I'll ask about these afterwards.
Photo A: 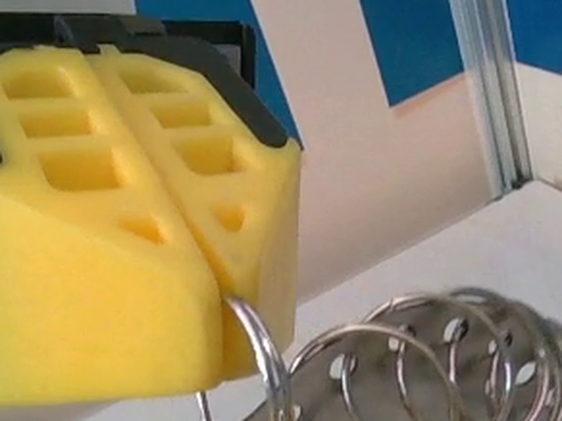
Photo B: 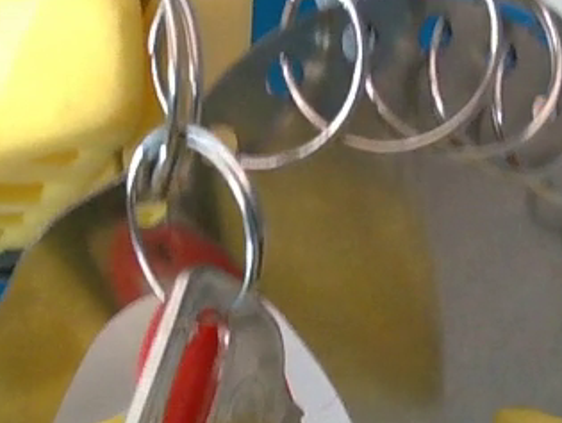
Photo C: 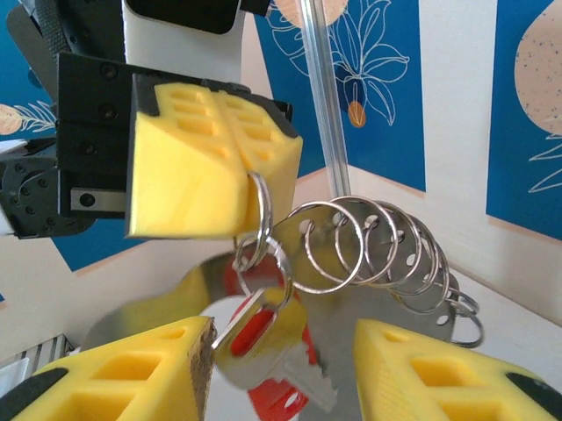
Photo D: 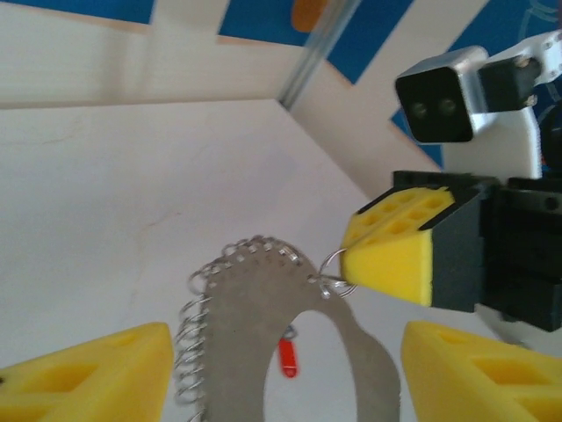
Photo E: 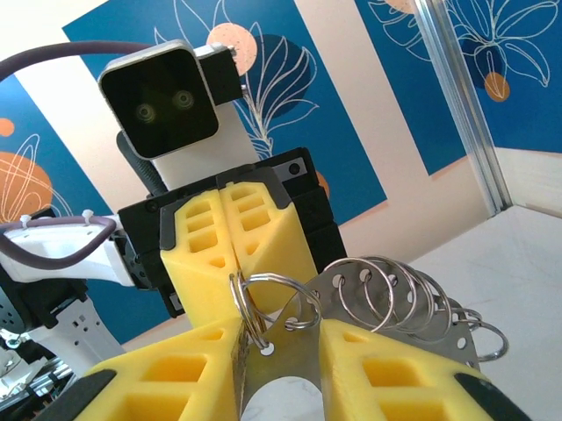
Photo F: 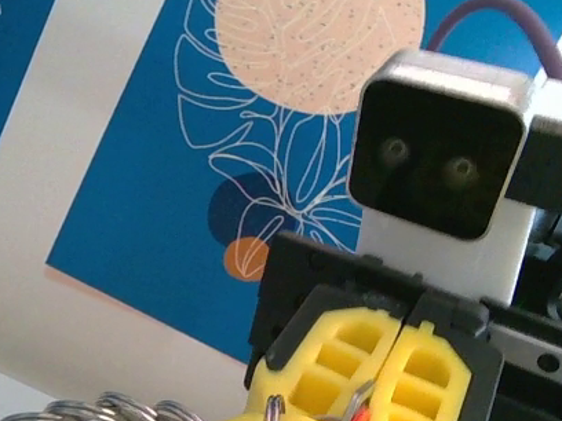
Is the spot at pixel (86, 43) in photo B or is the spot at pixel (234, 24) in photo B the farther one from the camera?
The spot at pixel (234, 24) in photo B is further.

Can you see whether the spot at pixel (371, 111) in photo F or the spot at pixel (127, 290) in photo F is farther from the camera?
The more distant is the spot at pixel (127, 290) in photo F.

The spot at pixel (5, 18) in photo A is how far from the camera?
5.5 in.

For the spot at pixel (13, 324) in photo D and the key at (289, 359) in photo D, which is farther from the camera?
It's the key at (289, 359) in photo D.

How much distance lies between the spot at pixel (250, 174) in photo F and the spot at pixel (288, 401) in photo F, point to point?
Estimated: 21.9 in.

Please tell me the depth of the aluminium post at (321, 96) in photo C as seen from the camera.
31.3 in from the camera.

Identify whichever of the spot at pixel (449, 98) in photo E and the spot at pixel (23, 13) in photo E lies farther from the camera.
Farther: the spot at pixel (449, 98) in photo E

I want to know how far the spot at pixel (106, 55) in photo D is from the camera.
Approximately 19.4 in.

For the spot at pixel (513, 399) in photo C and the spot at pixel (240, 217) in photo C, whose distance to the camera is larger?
I'd go with the spot at pixel (240, 217) in photo C.

